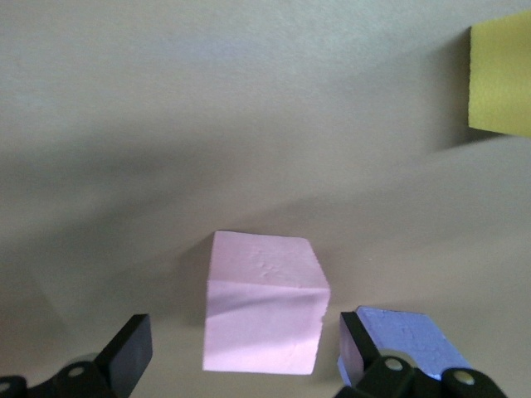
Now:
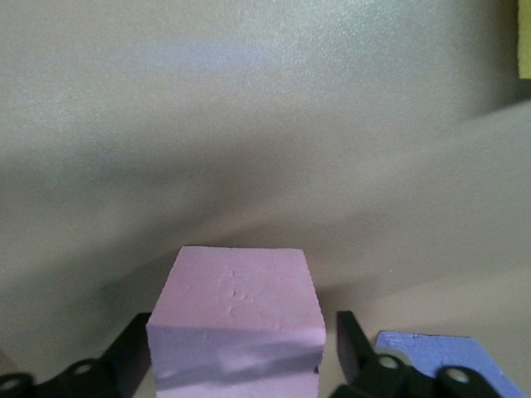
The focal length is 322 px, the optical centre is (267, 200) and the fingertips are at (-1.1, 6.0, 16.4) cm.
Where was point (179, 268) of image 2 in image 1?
[218, 246]
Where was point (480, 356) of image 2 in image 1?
[432, 329]
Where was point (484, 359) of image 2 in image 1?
[435, 331]
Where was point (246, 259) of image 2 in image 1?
[267, 243]
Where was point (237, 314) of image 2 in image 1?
[269, 277]
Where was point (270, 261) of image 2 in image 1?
[285, 245]
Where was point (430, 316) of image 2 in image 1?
[396, 296]
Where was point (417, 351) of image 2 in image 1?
[386, 320]
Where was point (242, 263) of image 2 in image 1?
[265, 245]
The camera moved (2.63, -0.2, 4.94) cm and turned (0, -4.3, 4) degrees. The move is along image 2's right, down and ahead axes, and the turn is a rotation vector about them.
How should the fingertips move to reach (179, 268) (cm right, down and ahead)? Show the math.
Same point in image 1: (218, 246)
Lens distortion: small
Corrected for the turn = (218, 246) rotated by (0, 4.3, -4) degrees = (246, 248)
Parallax in x = 246 - 179 = 67 px
Pixels from centre = 246 - 267 = -21 px
Depth = (focal length · move right - pixels from centre · move ahead) / parallax = (322 · 2.63 - (-21) · 4.94) / 67 = (846.86 - (-103.74)) / 67 = 950.6 / 67 = 14.2 cm
Right of the camera = (x - centre x) · depth / focal length = (179 - 267) · 14.2 / 322 = -3.9 cm
Down from the camera = (y - centre y) · depth / focal length = (268 - 200) · 14.2 / 322 = 3.0 cm
Offset = (right, down, depth) - fingertips = (-3.9, 3.0, 14.2) - (-1.1, 6.0, 16.4) = (-2.8, -3.0, -2.2) cm
Between the fingers? no
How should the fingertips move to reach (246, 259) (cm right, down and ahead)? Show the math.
Same point in image 1: (267, 243)
Lens distortion: small
Corrected for the turn = (267, 243) rotated by (0, 4.3, -4) degrees = (294, 242)
Parallax in x = 294 - 246 = 48 px
Pixels from centre = 294 - 267 = 27 px
Depth = (focal length · move right - pixels from centre · move ahead) / parallax = (322 · 2.63 - 27 · 4.94) / 48 = (846.86 - 133.38) / 48 = 713.48 / 48 = 14.9 cm
Right of the camera = (x - centre x) · depth / focal length = (246 - 267) · 14.9 / 322 = -1.0 cm
Down from the camera = (y - centre y) · depth / focal length = (259 - 200) · 14.9 / 322 = 2.7 cm
Offset = (right, down, depth) - fingertips = (-1.0, 2.7, 14.9) - (-1.1, 6.0, 16.4) = (0.1, -3.3, -1.5) cm
Between the fingers? no
